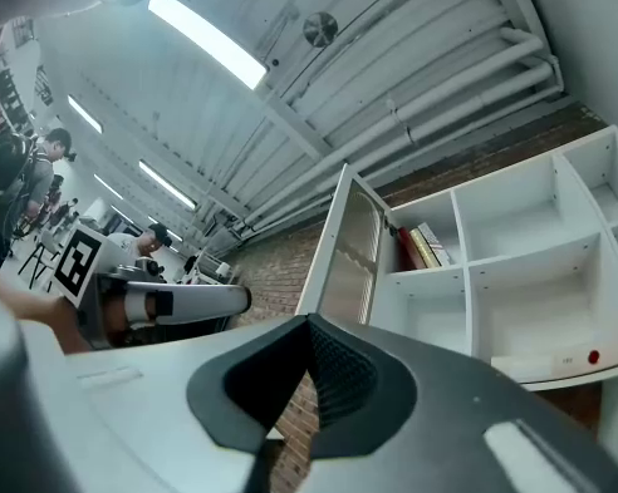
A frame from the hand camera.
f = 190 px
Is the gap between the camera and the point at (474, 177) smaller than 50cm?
No

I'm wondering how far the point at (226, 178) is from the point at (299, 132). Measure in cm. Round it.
166cm

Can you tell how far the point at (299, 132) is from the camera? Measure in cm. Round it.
145cm

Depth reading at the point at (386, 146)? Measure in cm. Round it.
113cm

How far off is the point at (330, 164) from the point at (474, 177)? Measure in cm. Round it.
99cm

